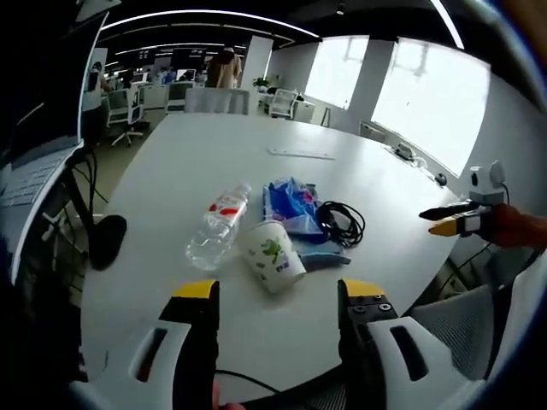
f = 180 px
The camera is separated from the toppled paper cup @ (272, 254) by 20.8 cm.
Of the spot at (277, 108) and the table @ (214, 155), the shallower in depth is the table @ (214, 155).
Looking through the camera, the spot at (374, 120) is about 257.6 cm away.
